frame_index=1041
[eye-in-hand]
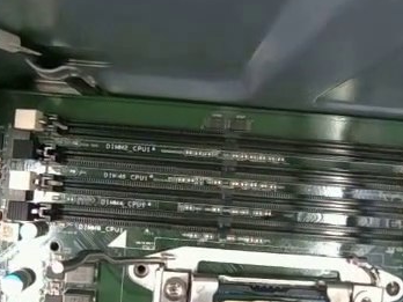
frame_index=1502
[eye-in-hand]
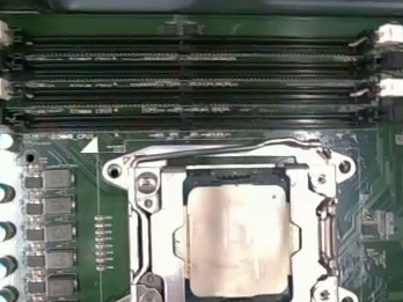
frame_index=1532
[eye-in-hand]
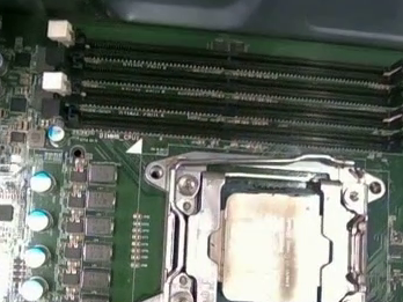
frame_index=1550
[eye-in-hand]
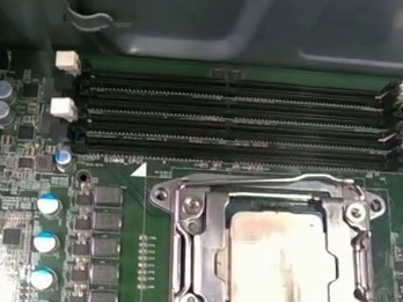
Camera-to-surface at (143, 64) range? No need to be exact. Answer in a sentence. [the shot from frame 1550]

Seen from the camera, the surface at (143, 64) lies at a depth of 21 cm.

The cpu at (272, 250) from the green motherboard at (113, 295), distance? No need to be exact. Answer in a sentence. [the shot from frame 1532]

As the crow flies, the cpu at (272, 250) to the green motherboard at (113, 295) is 7 cm.

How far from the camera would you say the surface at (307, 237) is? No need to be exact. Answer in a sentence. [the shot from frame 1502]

Seen from the camera, the surface at (307, 237) lies at a depth of 18 cm.

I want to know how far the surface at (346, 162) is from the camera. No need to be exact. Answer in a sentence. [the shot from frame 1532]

Looking through the camera, the surface at (346, 162) is about 20 cm away.

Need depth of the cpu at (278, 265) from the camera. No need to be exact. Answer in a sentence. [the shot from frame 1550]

The estimated depth of the cpu at (278, 265) from the camera is 18 cm.

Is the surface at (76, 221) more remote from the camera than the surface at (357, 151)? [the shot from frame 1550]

no

